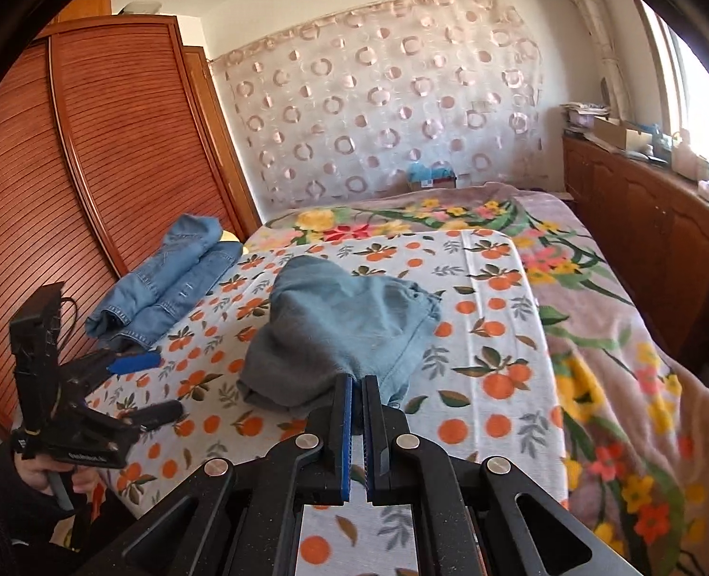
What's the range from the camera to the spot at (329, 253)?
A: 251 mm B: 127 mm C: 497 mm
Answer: C
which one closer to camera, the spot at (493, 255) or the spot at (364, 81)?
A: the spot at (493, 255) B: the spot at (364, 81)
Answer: A
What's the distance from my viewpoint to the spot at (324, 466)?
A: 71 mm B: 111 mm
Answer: A
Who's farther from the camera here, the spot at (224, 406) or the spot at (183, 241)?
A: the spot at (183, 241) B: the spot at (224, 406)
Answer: A
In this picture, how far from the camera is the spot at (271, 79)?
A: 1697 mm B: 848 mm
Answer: A
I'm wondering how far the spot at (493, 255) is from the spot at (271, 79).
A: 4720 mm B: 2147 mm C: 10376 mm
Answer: B
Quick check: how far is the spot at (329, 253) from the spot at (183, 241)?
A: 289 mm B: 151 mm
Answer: A
